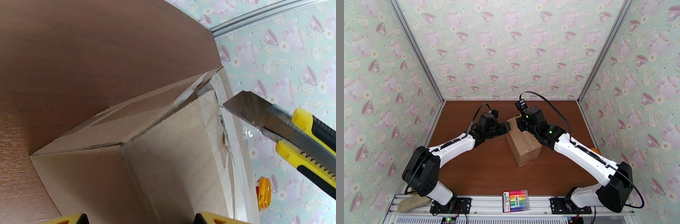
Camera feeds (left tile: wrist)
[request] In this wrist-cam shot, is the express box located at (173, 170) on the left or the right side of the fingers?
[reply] Right
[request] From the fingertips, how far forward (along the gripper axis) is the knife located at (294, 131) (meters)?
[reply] 0.014 m
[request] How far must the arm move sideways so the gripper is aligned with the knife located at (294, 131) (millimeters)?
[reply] Right: 78 mm
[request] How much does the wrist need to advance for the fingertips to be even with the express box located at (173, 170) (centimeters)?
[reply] 1.1 cm
